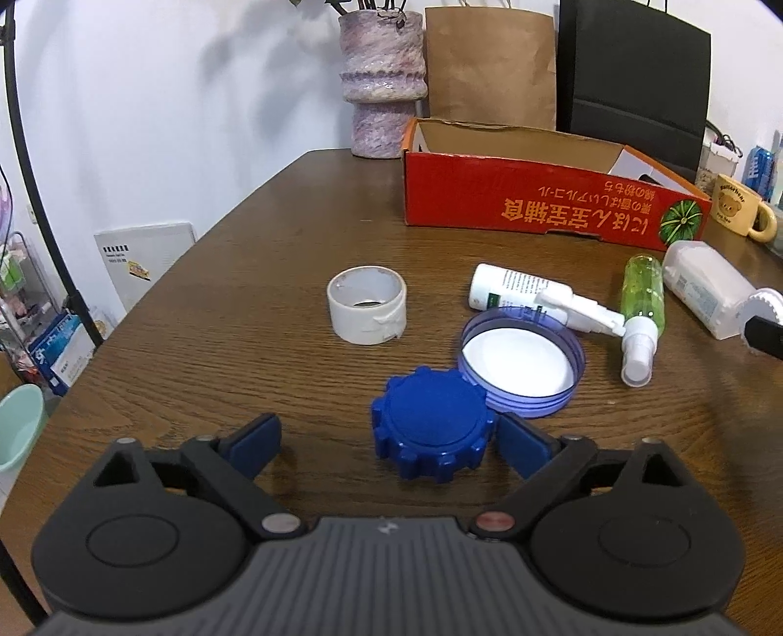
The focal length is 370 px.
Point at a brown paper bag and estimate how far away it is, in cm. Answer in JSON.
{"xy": [490, 58], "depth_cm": 43.0}
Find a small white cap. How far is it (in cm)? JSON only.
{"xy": [640, 341], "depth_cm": 16.6}
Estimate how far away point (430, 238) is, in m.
0.307
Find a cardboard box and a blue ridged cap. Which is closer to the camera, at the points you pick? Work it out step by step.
Cardboard box: at (469, 175), depth: about 28.3 cm
Blue ridged cap: at (433, 422), depth: about 14.4 cm
Depths: 14.4 < 28.3
Closer to the camera: blue ridged cap
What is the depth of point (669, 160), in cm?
41.6
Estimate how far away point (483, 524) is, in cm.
6.0
